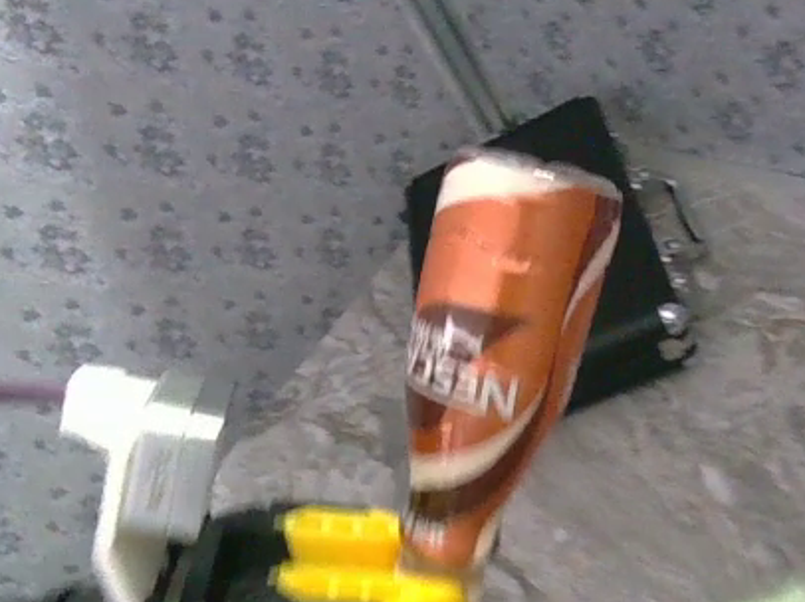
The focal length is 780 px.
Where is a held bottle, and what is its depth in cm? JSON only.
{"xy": [490, 347], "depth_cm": 23.7}
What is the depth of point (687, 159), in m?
0.708
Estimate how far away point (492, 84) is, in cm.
85.1
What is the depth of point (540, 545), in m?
0.552
